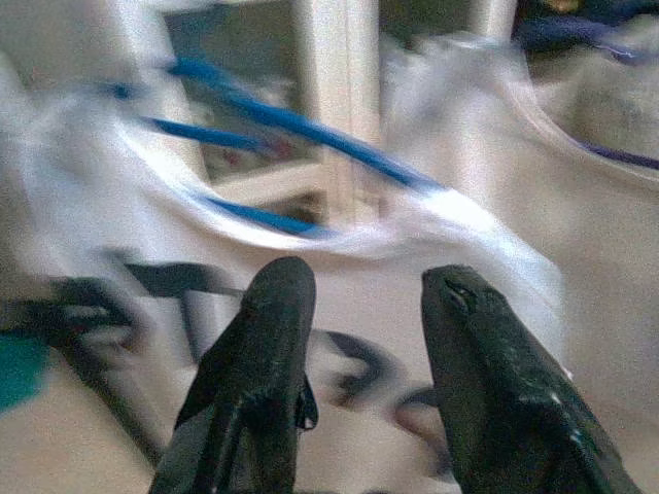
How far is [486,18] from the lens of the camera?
0.88 meters

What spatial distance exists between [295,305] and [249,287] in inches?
0.44

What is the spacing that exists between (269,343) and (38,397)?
1.06m

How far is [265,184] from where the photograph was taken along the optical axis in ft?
2.88

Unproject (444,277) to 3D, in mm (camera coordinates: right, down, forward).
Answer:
(20, 5, 75)

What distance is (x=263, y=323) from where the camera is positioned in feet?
0.24

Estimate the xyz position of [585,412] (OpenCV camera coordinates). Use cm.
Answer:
(3.7, 2.4, 6.0)

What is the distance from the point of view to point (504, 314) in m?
0.07

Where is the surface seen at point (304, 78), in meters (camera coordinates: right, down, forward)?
(-0.053, -0.339, 0.843)

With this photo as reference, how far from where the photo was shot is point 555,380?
61 mm

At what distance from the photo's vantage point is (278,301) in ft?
0.25

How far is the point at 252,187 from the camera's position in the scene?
87.4 cm

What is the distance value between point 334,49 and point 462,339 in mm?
805

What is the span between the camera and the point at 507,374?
62 mm

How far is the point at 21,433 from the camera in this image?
34.77 inches

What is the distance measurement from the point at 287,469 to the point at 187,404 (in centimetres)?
2.1
